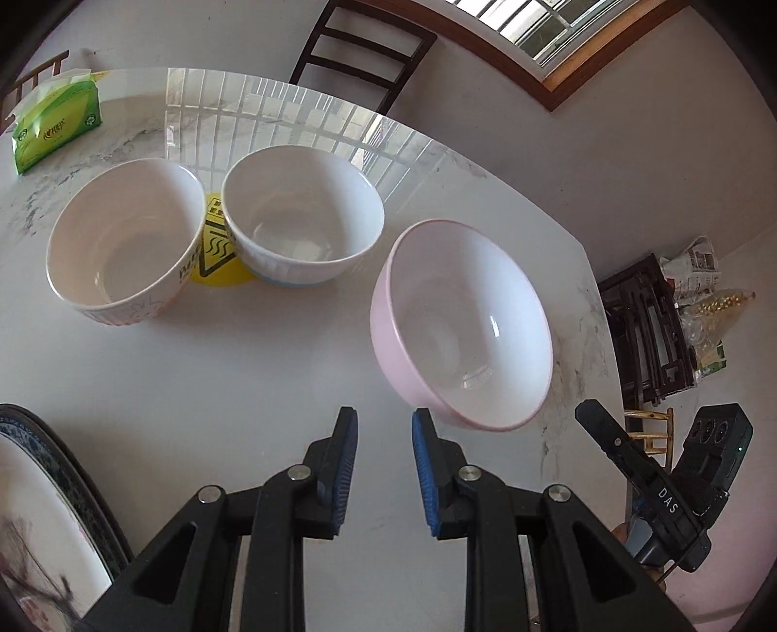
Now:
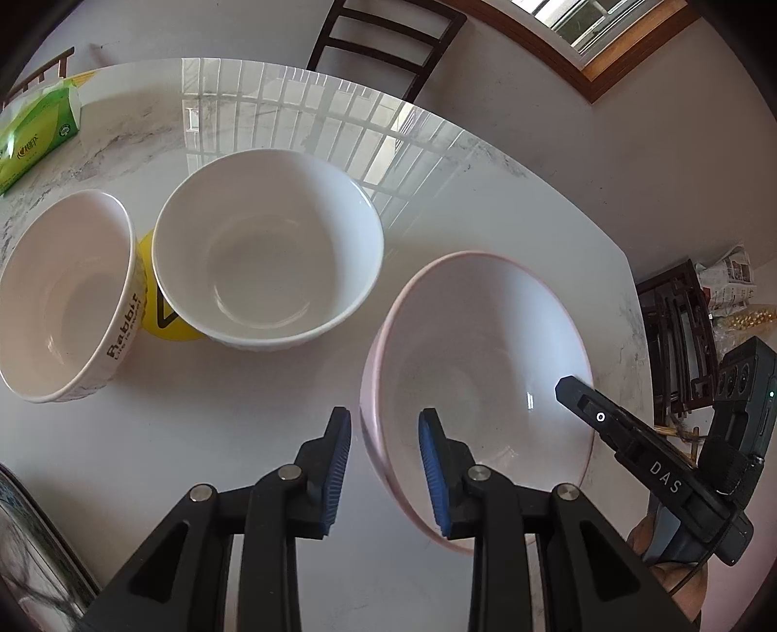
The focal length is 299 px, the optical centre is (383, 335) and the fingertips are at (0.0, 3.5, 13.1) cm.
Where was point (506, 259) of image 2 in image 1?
[471, 227]
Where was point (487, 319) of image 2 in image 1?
[458, 271]
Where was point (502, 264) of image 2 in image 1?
[468, 230]
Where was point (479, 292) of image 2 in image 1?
[450, 249]
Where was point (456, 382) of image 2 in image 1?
[437, 325]
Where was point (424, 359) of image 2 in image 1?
[413, 301]
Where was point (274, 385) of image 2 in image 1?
[296, 324]
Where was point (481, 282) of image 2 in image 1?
[452, 242]
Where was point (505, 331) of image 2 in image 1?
[472, 280]
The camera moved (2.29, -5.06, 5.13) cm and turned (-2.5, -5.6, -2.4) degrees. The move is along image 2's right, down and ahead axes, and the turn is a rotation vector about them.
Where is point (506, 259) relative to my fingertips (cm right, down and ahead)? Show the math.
Same point in image 1: (471, 227)
Lens distortion: too large to triangulate
Depth ~ 15.3 cm
Right of the camera ~ 6.9 cm
Down from the camera ~ -4.3 cm
Offset = (right, down, depth) - fingertips = (6.9, -4.3, 15.3) - (0.0, 3.5, 13.1) = (6.9, -7.8, 2.2) cm
Would the fingertips close on that exact spot? no
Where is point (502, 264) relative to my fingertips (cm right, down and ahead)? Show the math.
Same point in image 1: (468, 230)
Lens distortion: too large to triangulate
Depth ~ 15.4 cm
Right of the camera ~ 6.6 cm
Down from the camera ~ -4.0 cm
Offset = (right, down, depth) - fingertips = (6.6, -4.0, 15.4) - (0.0, 3.5, 13.1) = (6.6, -7.5, 2.3) cm
Would the fingertips close on that exact spot? no
